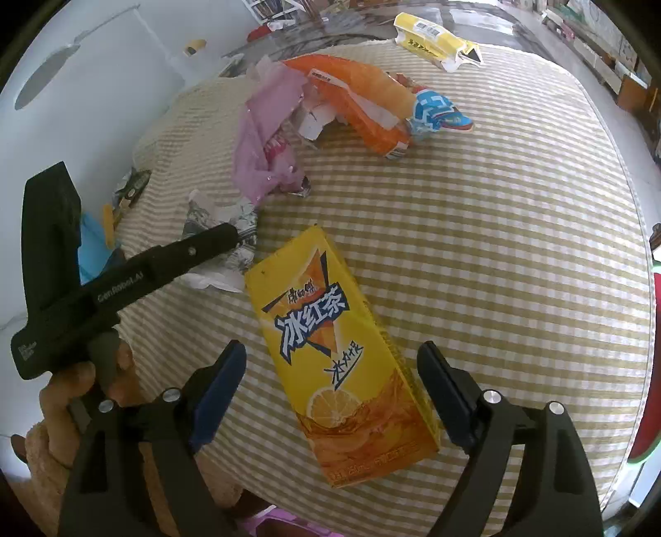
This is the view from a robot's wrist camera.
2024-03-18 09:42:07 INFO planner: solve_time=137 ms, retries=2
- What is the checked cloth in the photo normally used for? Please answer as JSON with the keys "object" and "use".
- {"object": "checked cloth", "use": "covering and protecting a surface"}
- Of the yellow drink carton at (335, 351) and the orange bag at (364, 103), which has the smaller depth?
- the yellow drink carton
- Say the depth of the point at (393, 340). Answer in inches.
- approximately 5.5 in
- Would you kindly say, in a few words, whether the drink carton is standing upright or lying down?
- Lying down
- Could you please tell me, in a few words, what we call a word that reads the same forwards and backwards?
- A palindrome
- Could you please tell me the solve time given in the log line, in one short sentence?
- The solve time was 137 ms.
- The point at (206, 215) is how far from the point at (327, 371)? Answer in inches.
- approximately 5.5 in
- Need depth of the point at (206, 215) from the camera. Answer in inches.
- approximately 6.6 in
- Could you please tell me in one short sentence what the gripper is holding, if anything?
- The gripper isn't holding anything; its jaws are open.
